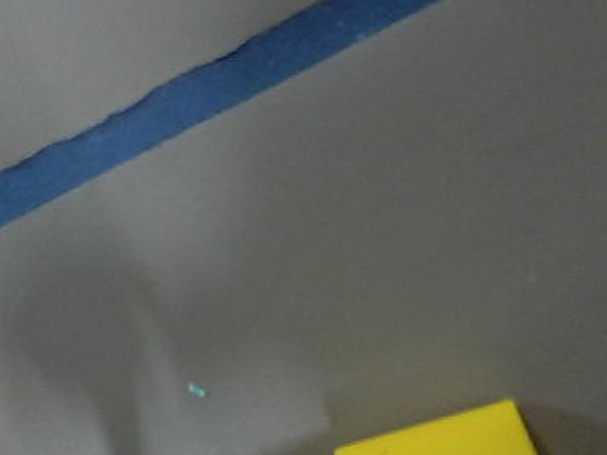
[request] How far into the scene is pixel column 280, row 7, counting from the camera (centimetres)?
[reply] About 15 cm
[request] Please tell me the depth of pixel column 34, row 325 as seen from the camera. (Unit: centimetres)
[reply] About 16 cm
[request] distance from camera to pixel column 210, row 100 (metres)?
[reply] About 0.15 m
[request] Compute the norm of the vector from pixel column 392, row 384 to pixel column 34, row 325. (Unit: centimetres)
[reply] About 7 cm
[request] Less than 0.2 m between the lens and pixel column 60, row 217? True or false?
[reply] True
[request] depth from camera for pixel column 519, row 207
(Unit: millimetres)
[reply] About 149 mm
